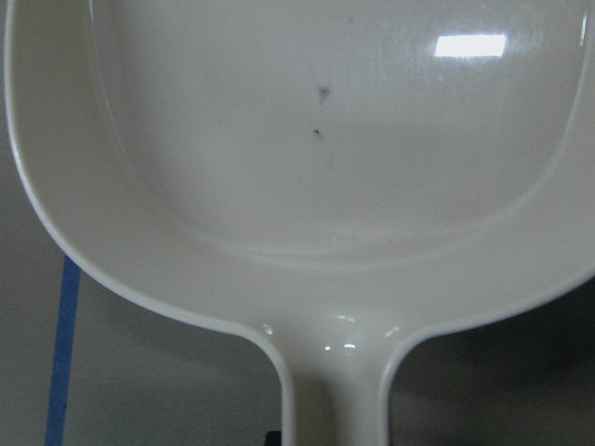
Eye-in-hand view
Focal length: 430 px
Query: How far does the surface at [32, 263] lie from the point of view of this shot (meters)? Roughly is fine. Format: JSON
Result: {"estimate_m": 0.22}
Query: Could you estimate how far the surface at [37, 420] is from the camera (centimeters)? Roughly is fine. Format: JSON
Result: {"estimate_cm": 22}
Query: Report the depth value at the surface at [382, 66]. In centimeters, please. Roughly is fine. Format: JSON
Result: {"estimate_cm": 17}
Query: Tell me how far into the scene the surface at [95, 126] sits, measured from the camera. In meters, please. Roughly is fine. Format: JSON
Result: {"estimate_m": 0.19}
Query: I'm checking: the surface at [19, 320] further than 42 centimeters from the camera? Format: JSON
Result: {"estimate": false}
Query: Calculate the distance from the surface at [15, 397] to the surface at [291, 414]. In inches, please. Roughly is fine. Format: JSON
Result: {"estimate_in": 7}
